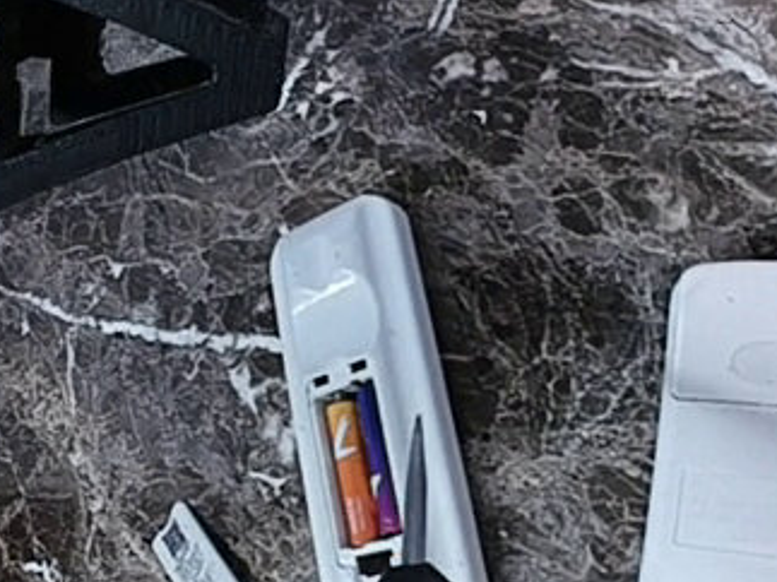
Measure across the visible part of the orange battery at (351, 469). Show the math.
Actual size: about 4.2 cm
Opposite edges: (339, 400), (365, 544)
Size in the image = sqrt((365 - 339)^2 + (544 - 400)^2) = 146 px
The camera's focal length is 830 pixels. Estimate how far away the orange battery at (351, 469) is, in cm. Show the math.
Distance from the camera = focal length * actual size / size in the image = 830 * 4.2 / 146 = 23.9 cm
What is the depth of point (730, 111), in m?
0.21
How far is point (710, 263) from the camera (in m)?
0.19
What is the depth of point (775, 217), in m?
0.20
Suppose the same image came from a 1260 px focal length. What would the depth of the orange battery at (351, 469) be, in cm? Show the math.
Distance from the camera = focal length * actual size / size in the image = 1260 * 4.2 / 146 = 36.2 cm
